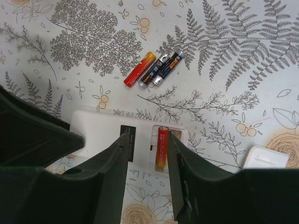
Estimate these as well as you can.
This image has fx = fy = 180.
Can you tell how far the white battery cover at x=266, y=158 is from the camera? About 17.2 centimetres
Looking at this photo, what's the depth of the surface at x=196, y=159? About 9.2 centimetres
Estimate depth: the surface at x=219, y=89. About 18.3 centimetres
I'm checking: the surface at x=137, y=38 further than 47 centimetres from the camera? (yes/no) No
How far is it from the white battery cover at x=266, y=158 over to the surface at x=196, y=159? About 12.0 centimetres
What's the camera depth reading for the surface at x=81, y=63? About 22.0 centimetres
